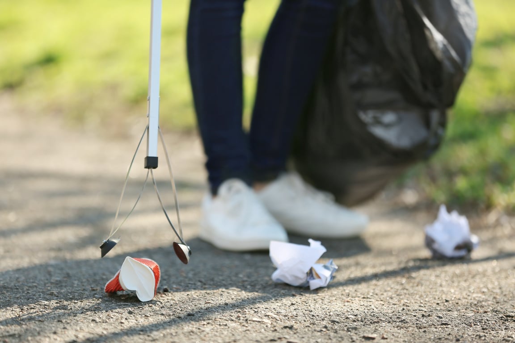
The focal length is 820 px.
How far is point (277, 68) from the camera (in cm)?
183.5
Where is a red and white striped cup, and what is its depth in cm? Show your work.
Pixel: (136, 278)
Endpoints: (105, 284), (160, 274)
Size in pixels = √((160 − 105)² + (284 − 274)²) = 56 px
True size ≈ 9.0 cm
Depth = focal length × true size ÷ size in pixels = 820 × 9.0 ÷ 56 = 131.8 cm
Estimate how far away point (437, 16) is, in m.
1.597
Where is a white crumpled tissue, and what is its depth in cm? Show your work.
Pixel: (301, 264)
Endpoints: (270, 254), (333, 274)
Size in pixels = √((333 − 270)² + (274 − 254)²) = 66 px
True size ≈ 11.6 cm
Depth = focal length × true size ÷ size in pixels = 820 × 11.6 ÷ 66 = 144.1 cm
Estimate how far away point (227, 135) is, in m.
1.736
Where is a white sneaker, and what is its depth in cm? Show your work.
Pixel: (310, 209)
Endpoints: (261, 190), (362, 231)
Size in pixels = √((362 − 261)² + (231 − 190)²) = 109 px
True size ≈ 25.3 cm
Depth = focal length × true size ÷ size in pixels = 820 × 25.3 ÷ 109 = 190.3 cm
